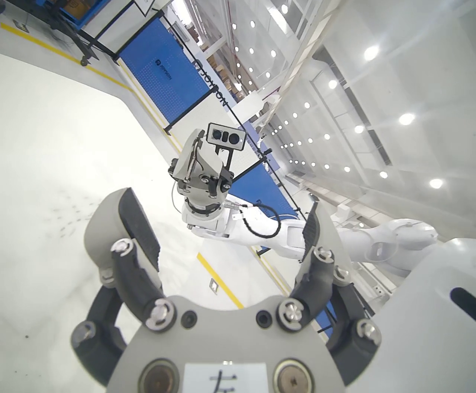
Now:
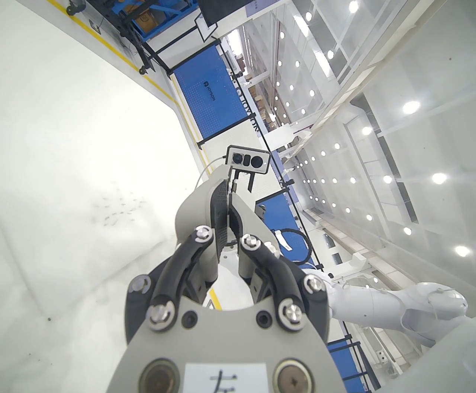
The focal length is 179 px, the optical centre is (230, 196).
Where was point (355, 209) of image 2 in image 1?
[333, 164]
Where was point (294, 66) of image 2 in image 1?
[250, 27]
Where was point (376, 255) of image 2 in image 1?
[358, 203]
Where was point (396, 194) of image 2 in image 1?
[369, 141]
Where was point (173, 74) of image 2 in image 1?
[120, 59]
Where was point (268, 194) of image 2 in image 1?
[247, 168]
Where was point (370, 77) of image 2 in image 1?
[327, 27]
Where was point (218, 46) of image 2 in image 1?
[161, 18]
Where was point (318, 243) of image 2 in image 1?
[304, 203]
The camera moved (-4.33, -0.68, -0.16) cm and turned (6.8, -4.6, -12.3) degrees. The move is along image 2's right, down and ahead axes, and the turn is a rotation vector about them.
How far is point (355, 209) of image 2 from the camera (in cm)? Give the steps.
In image 1: (333, 164)
Lens distortion: small
Without the rotation = (333, 164) rotated by (-6.8, 4.6, 12.3) degrees = (355, 209)
Shift in x = 355 − 355 = 0 px, too small to triangulate
Depth by eye ≈ 570.0 cm
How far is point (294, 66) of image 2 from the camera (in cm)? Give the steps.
In image 1: (250, 27)
Lens distortion: too large to triangulate
Depth by eye ≈ 507.9 cm
